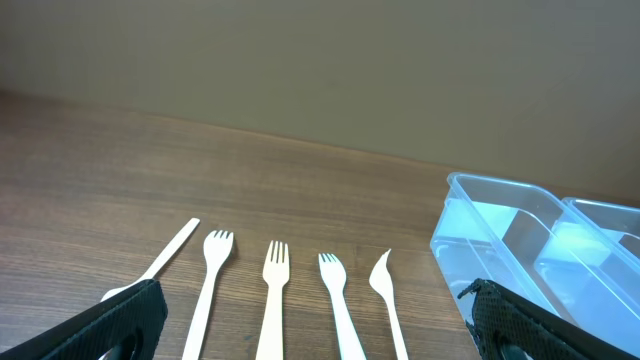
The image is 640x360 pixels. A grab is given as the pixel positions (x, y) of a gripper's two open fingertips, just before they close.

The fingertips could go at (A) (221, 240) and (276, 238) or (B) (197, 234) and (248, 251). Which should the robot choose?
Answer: B

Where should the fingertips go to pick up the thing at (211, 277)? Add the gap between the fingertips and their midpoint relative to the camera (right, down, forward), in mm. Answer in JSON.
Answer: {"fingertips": [[191, 253], [239, 259]], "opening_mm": 48, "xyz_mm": [-105, 76, 325]}

